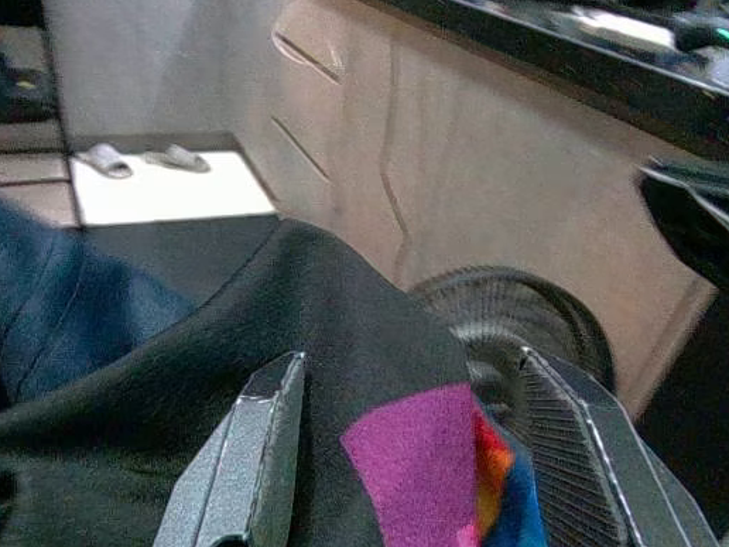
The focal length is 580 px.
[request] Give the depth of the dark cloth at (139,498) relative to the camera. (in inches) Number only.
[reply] 3.5
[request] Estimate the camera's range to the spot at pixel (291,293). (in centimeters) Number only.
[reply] 12.4
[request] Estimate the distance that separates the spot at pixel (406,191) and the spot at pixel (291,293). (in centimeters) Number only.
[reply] 97.3
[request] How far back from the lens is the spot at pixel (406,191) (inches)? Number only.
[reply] 42.5
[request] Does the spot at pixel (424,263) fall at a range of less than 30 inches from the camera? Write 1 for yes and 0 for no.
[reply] 0
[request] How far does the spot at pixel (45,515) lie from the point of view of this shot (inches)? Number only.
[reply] 3.0
